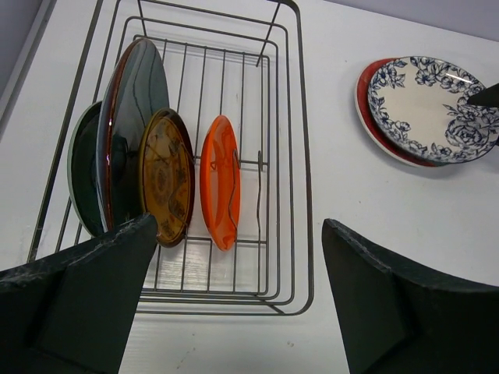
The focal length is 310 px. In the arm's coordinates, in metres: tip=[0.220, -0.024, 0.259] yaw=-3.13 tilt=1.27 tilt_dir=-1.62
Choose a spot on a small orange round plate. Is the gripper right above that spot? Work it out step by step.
Small orange round plate: pixel (219, 181)
Where the gripper would land: (202, 277)
Gap right in the picture ~ 0.004 m
Gap up in the picture ~ 0.082 m
Picture right, in the arm's axes = (cos(yaw), sin(yaw)) = (cos(-3.13), sin(-3.13)) = (-1.000, -0.012)
Picture up, in the arm's axes = (-sin(yaw), cos(yaw)) = (0.012, -1.000)
Move = gap right * picture right + gap up * picture up = 0.004 * (-1.000, -0.012) + 0.082 * (0.012, -1.000) = (-0.003, -0.082) m
Goal = tip + move = (0.220, -0.024) + (-0.003, -0.082) = (0.217, -0.106) m
Distance to move = sqrt((-0.003)**2 + (-0.082)**2) = 0.082 m
Lined up (within 0.02 m)? 0.082 >= 0.02, so no
